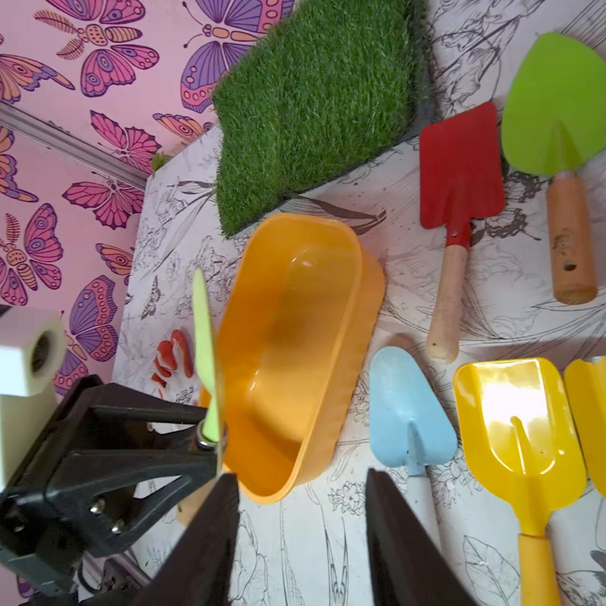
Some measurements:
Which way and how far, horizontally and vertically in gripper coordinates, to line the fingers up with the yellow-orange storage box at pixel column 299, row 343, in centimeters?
left: 0.6 cm, down: 12.4 cm
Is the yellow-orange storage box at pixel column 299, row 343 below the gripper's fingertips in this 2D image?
no
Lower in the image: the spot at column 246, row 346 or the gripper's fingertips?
the gripper's fingertips
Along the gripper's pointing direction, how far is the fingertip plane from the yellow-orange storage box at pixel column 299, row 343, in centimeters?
25.7 cm
